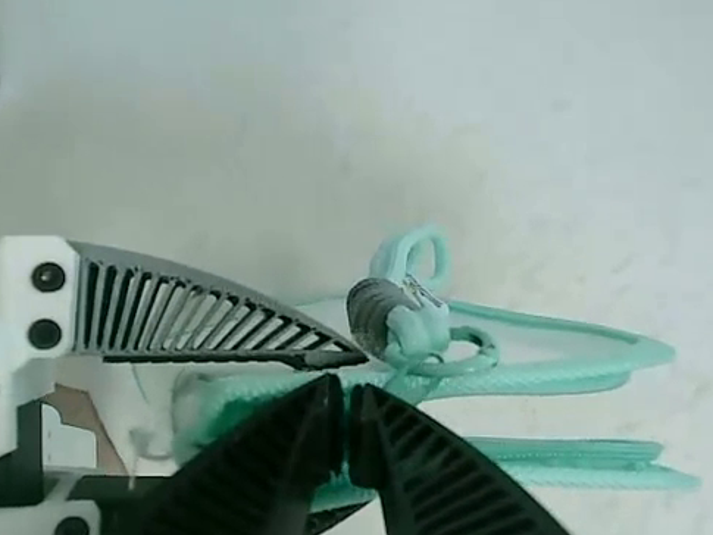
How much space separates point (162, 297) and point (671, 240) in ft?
0.936

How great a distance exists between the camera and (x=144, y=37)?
36.6 centimetres

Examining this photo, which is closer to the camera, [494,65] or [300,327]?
[300,327]

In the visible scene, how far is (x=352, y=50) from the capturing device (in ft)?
1.203

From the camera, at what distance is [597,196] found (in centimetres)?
34.7

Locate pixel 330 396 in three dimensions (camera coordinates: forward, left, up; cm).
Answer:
(12.7, 0.5, -2.5)

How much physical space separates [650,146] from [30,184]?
32.2cm

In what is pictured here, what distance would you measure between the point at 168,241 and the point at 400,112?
0.138 metres

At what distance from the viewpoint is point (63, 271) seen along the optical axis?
0.137m

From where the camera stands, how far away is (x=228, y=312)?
15.4 cm

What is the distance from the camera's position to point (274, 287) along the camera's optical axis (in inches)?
13.07

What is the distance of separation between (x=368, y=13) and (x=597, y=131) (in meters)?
0.141

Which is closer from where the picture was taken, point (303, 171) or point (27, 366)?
point (27, 366)

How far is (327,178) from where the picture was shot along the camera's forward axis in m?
0.348

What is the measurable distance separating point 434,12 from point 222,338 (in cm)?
28.0

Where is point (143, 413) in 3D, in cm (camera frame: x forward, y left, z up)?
(31.2, 9.9, -6.8)

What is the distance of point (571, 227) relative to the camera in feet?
1.124

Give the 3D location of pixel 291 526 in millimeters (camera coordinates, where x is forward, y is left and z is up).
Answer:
(101, 10, -40)

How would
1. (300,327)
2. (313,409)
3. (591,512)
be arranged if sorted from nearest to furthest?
(313,409) < (300,327) < (591,512)

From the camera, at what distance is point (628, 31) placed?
1.222 feet

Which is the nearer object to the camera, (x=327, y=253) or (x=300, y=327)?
(x=300, y=327)

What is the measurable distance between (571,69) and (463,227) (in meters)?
0.110

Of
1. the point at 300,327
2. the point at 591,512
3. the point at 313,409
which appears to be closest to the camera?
the point at 313,409
